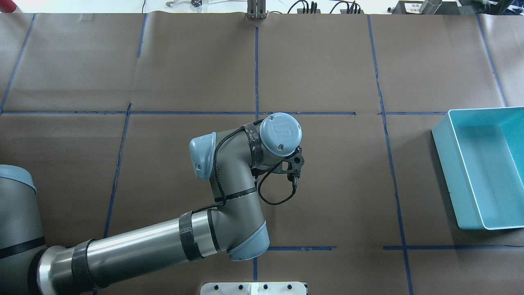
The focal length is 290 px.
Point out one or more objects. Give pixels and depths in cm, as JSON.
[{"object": "red cylinder bottle", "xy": [6, 6], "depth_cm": 114.1}, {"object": "aluminium frame post", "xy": [256, 9], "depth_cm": 99.1}]
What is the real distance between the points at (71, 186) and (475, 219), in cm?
108.0
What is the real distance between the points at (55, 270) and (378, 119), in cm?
86.1
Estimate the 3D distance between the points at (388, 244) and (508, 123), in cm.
53.6
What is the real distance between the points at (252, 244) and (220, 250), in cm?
5.7
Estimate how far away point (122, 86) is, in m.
0.931
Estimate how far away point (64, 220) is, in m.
0.777
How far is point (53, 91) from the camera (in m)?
0.924
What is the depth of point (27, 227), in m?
0.462
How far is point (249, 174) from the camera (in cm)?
49.4
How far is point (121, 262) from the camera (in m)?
0.447
